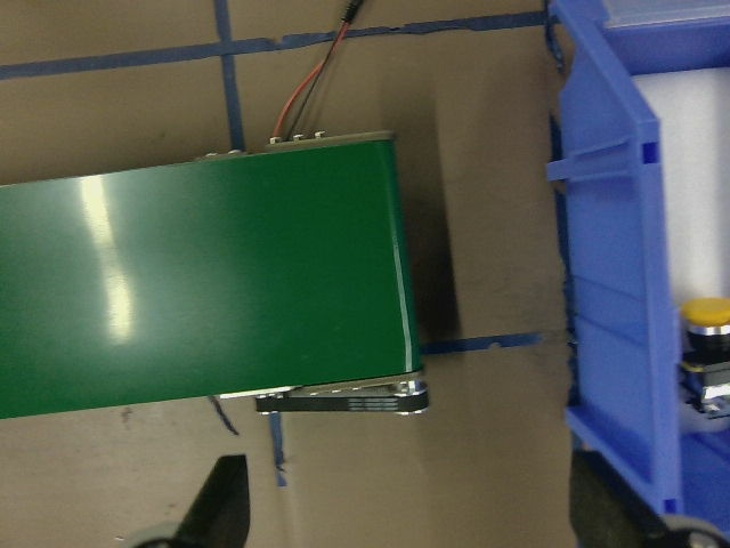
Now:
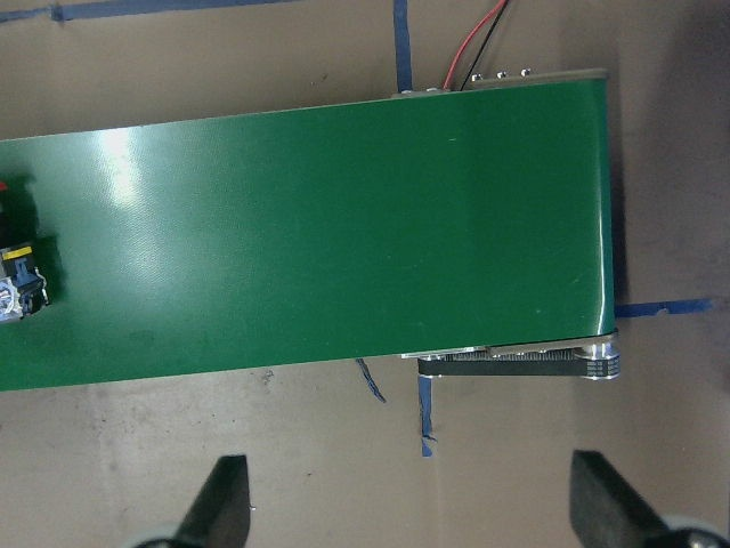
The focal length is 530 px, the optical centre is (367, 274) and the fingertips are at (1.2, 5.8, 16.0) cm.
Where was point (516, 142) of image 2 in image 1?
[311, 199]
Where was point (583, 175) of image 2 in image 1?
[377, 227]
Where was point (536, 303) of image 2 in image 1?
[342, 345]
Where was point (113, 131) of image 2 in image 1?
out of view
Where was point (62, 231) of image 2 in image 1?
out of view
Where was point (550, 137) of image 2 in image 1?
[343, 194]
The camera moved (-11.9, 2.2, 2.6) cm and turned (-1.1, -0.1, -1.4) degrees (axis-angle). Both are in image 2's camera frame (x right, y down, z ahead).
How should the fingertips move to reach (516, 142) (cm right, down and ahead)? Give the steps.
In image 1: (311, 199)
Lens distortion: small
With the camera's turn undone = (311, 199) rotated by (1.1, 0.1, 1.4) degrees = (314, 187)
Parallax in x = 314 - 516 = -202 px
Pixels from centre = 314 - 367 = -53 px
Depth = (focal length × move right - pixels from centre × move ahead) / parallax = (530 × (-11.9) - (-53) × 2.6) / (-202) = (-6307 - (-137.8)) / (-202) = -6169.2 / (-202) = 30.5 cm
Right of the camera = (x - centre x) × depth / focal length = (516 - 367) × 30.5 / 530 = 8.6 cm
Down from the camera = (y - centre y) × depth / focal length = (142 - 274) × 30.5 / 530 = -7.6 cm
From the fingertips = (right, down, depth) - fingertips = (8.6, -7.6, 30.5) - (1.2, 5.8, 16.0) = (7.4, -13.4, 14.5) cm
Would the fingertips close on that exact spot? no
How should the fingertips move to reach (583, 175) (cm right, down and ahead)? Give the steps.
In image 1: (377, 227)
Lens distortion: small
With the camera's turn undone = (377, 227) rotated by (1.1, 0.1, 1.4) degrees = (379, 217)
Parallax in x = 379 - 583 = -204 px
Pixels from centre = 379 - 367 = 12 px
Depth = (focal length × move right - pixels from centre × move ahead) / parallax = (530 × (-11.9) - 12 × 2.6) / (-204) = (-6307 - 31.2) / (-204) = -6338.2 / (-204) = 31.1 cm
Right of the camera = (x - centre x) × depth / focal length = (583 - 367) × 31.1 / 530 = 12.7 cm
Down from the camera = (y - centre y) × depth / focal length = (175 - 274) × 31.1 / 530 = -5.8 cm
From the fingertips = (right, down, depth) - fingertips = (12.7, -5.8, 31.1) - (1.2, 5.8, 16.0) = (11.5, -11.6, 15.1) cm
Would the fingertips close on that exact spot? no
